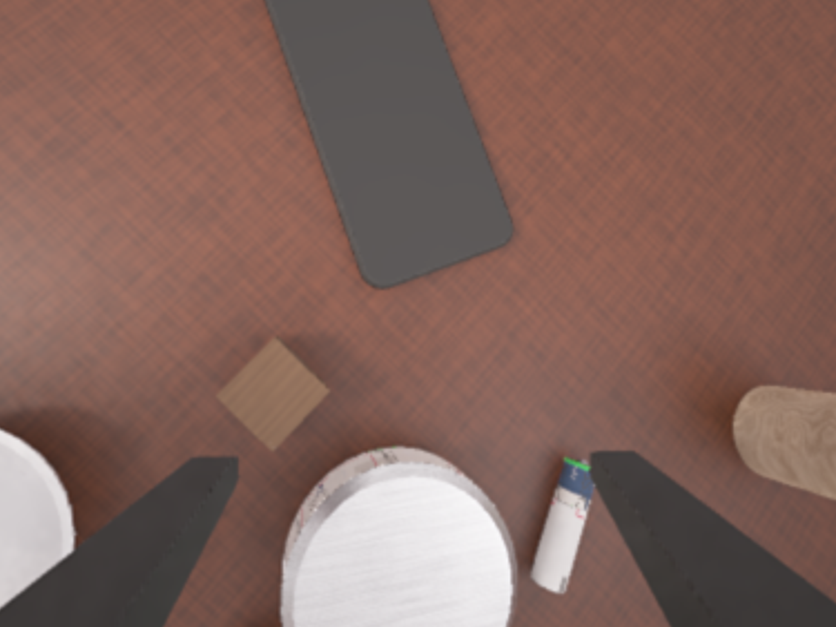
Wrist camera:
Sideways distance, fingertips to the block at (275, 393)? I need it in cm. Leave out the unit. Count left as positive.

+5

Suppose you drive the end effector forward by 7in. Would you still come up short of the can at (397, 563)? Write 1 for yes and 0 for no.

0

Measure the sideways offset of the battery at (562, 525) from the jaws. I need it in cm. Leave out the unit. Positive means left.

-6

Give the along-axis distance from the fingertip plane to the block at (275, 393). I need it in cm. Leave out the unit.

10

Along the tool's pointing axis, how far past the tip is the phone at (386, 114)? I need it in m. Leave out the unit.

0.16

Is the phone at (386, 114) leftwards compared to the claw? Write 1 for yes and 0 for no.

1

